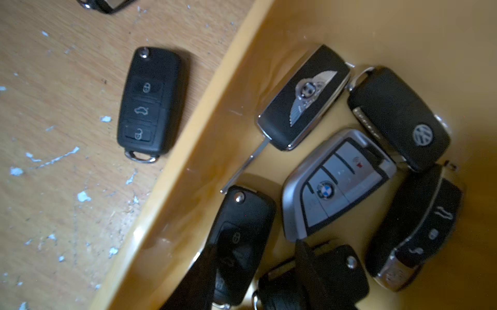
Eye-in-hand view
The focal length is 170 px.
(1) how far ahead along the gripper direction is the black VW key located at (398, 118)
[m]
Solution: Roughly 0.040 metres.
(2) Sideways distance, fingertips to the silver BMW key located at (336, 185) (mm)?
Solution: Right: 50 millimetres.
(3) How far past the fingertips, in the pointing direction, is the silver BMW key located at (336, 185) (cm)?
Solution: Roughly 2.3 centimetres.
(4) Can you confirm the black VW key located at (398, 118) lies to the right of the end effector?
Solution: Yes.
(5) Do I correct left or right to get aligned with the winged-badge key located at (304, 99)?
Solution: Right.
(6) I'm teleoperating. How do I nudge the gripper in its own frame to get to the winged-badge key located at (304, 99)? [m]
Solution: Right: 0.030 metres; up: 0.069 metres; forward: 0.043 metres.
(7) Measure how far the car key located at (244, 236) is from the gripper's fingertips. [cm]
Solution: Roughly 0.9 centimetres.
